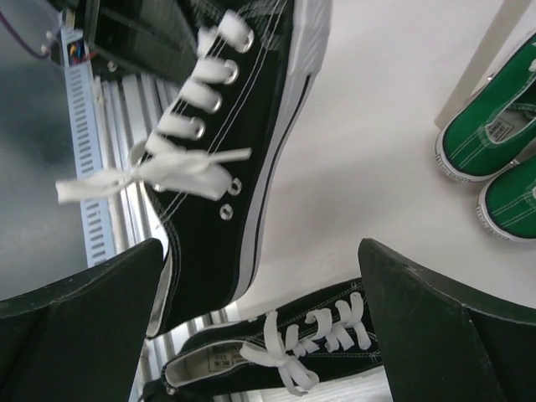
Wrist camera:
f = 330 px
Tell me whether the jaws would still fall short of the black sneaker at [233, 113] once pushed 10 centimeters along their axis. (Y/N)
N
From the jaws, how far left or right is the black sneaker at [233, 113]? Reply in plain English.
That's 1.3 centimeters left.
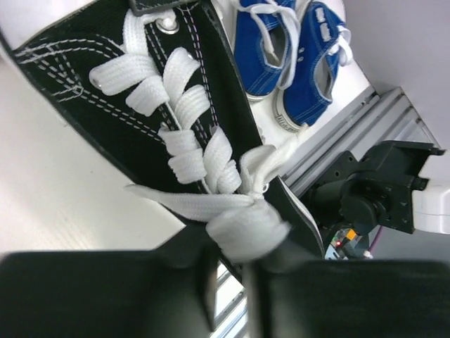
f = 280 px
From the jaws, how far left or right is the black sneaker? Reply in plain English.
That's 3.4 centimeters left.
